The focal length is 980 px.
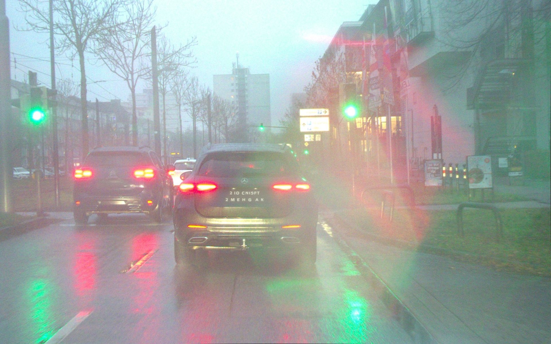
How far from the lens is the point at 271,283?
38.6 ft

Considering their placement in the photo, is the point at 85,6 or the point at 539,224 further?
the point at 85,6

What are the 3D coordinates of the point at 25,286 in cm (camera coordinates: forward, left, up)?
(1103, 279, -131)

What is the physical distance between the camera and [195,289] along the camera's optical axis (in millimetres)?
11750

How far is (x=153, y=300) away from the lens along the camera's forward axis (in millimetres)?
11701

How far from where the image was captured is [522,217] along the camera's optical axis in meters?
18.0

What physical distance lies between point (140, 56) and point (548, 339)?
133 ft

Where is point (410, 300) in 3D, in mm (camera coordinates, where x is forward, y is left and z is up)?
(9835, -1367, -1311)

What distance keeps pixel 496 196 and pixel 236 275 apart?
58.3 ft

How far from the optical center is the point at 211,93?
39.1 ft

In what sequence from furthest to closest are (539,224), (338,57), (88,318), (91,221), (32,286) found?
(338,57) → (91,221) → (539,224) → (32,286) → (88,318)

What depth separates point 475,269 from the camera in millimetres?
11886

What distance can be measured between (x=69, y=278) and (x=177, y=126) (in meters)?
2.20

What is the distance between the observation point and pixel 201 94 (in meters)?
11.8

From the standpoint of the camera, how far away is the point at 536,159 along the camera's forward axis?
45.6 m

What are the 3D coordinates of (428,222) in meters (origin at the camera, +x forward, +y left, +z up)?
(17.91, -2.82, -0.99)

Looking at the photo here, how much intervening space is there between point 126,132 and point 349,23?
47847mm

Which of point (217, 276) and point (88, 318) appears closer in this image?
point (88, 318)

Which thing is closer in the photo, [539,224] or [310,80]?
[539,224]

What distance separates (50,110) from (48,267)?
1139 cm

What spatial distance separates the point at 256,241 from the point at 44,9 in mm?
23148

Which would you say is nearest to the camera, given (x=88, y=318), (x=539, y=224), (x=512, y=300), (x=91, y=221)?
(x=88, y=318)

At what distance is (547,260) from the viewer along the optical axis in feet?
37.7
